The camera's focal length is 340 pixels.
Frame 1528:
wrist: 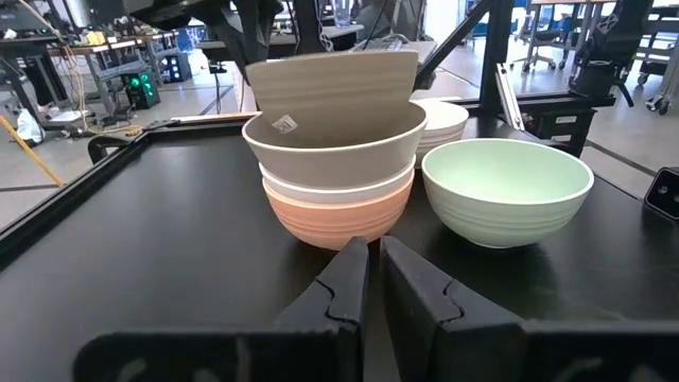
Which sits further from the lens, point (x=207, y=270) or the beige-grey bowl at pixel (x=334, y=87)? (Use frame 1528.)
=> point (x=207, y=270)
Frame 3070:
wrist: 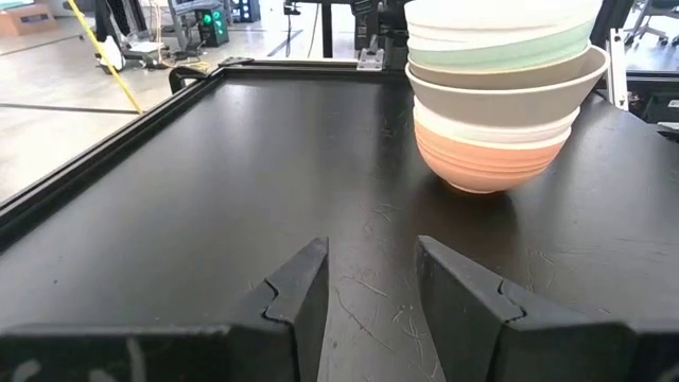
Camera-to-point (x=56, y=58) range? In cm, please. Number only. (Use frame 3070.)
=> 441.5
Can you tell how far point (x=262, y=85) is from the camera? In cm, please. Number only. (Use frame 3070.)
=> 67.7
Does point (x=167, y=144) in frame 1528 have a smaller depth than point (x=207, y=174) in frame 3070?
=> No.
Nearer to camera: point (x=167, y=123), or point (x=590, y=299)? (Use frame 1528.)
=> point (x=590, y=299)
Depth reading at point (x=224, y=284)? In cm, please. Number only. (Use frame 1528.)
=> 32.5
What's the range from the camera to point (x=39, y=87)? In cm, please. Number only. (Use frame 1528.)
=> 380.7
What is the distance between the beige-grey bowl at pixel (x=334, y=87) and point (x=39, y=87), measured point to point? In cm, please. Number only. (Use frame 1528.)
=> 503.3
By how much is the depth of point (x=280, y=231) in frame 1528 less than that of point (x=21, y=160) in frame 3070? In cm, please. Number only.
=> 187.5
